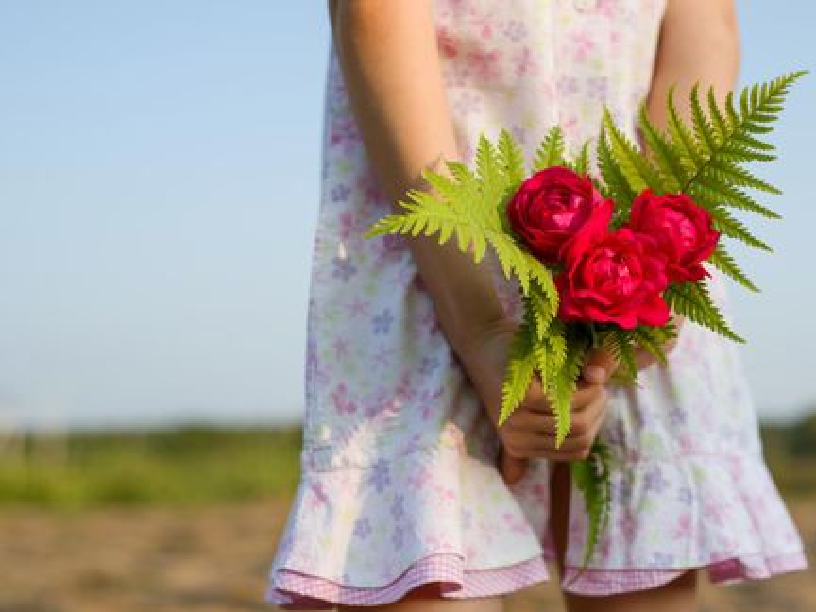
The real width of the pink rose seen at 611,274 is roughly 7.2 centimetres.
From where the picture was taken, the pink rose seen at 611,274 is about 114.4 centimetres away.
In this image, the depth of the bouquet of flowers is roughly 115.1 centimetres.
